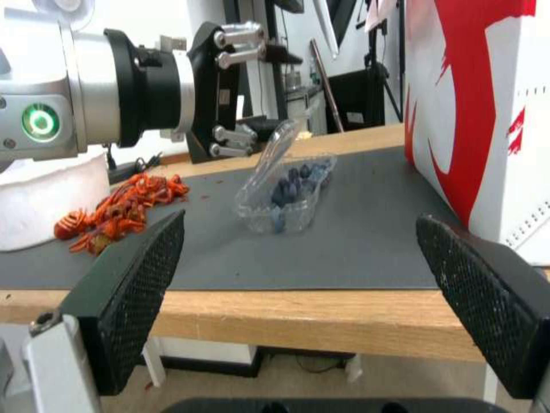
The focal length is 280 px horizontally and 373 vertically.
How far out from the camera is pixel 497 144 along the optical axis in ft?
0.628

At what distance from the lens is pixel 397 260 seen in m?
0.242

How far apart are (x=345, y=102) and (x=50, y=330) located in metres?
2.773

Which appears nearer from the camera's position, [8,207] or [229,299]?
[229,299]

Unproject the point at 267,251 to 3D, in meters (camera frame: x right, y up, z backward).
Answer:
(-0.010, -0.036, -0.300)

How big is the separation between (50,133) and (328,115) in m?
2.746

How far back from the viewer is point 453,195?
26.2 centimetres

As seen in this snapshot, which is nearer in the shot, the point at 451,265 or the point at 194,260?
the point at 451,265

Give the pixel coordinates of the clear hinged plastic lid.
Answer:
[278,148]

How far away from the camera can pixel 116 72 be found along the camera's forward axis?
0.637 feet

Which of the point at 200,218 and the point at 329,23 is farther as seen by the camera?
the point at 329,23

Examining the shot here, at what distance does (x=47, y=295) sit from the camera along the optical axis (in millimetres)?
320

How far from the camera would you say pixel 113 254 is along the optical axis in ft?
0.298

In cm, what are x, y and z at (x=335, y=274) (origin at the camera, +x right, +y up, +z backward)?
(5.1, -4.4, -24.2)

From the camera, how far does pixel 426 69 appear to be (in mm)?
292

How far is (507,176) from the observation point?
0.184 m

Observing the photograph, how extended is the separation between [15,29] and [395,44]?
256.4 centimetres

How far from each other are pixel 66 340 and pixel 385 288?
0.201m
